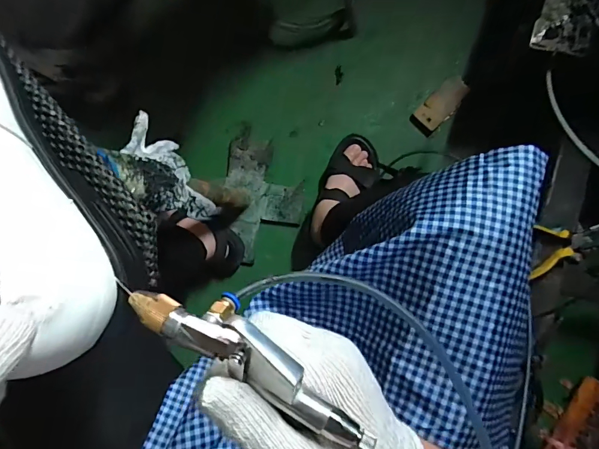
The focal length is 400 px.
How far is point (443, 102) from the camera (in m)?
0.814
